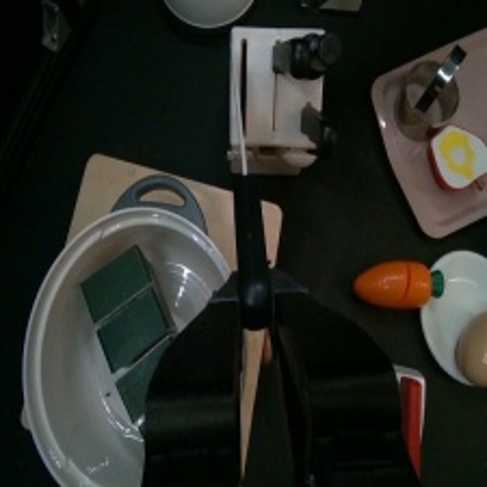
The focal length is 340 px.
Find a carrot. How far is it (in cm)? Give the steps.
Position in the image: (395, 284)
Edge pixels: (353, 284), (442, 284)
Size in the image = 442 - 353 = 89 px
True size ≈ 8.0 cm
Distance = focal length * true size / size in the image = 340 * 8.0 / 89 = 30.6 cm
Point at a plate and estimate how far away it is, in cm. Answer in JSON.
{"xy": [475, 286], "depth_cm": 33.2}
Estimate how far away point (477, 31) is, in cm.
38.0
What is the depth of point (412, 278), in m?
0.31
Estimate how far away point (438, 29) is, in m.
0.38
